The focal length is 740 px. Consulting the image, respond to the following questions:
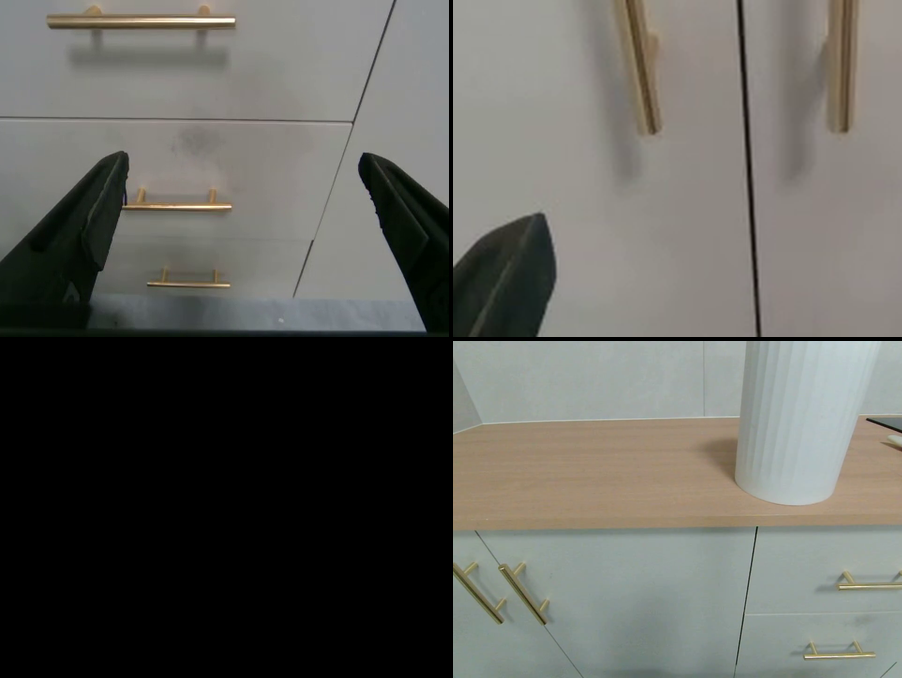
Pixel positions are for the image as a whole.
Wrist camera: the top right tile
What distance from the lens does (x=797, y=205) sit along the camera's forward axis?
1.229 feet

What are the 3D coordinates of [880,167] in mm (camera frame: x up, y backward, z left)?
(1, -354, -101)

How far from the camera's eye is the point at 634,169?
1.215 ft

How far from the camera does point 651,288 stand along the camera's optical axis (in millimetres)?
422

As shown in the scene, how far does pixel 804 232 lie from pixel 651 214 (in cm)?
8.1

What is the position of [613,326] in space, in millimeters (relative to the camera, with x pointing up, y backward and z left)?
(-97, -446, 39)

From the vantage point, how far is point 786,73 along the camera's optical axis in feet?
1.079

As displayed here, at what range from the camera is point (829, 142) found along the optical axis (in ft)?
1.143

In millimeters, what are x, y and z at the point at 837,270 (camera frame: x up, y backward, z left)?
(-57, -400, -91)

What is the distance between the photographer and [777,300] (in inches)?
16.47

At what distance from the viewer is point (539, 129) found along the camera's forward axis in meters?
0.360

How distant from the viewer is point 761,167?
36.2cm

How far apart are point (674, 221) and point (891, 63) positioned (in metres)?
0.140

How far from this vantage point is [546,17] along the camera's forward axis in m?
0.324

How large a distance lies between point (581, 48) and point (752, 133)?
0.086m
